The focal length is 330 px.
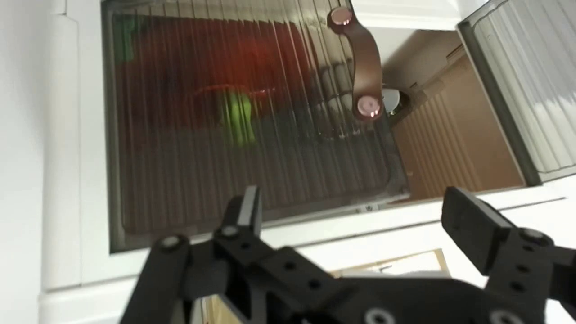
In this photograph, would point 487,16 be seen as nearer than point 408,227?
No

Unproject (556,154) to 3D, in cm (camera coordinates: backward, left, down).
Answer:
(-32.0, -26.0, -0.8)

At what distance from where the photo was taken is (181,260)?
3.92 inches

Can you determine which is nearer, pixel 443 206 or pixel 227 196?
pixel 443 206

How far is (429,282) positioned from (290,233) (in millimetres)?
152

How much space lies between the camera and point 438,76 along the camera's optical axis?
0.48 m

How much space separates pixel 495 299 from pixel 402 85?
19.88 inches

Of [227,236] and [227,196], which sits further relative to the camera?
[227,196]

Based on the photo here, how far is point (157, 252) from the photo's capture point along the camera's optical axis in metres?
0.10

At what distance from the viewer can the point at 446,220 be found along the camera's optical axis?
0.15 metres

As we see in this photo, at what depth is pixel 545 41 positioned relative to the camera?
32.6 cm

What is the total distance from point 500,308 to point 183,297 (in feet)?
0.26

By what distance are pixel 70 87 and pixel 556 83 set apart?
42.1 centimetres

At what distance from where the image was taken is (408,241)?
264 millimetres

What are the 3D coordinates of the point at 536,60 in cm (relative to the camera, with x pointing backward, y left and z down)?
(-33.2, -25.0, -10.3)

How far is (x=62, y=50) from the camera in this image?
0.784ft

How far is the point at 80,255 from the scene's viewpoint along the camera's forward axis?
20.3 cm

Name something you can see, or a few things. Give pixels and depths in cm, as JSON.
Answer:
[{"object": "brown strap handle", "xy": [368, 62], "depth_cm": 22.8}]
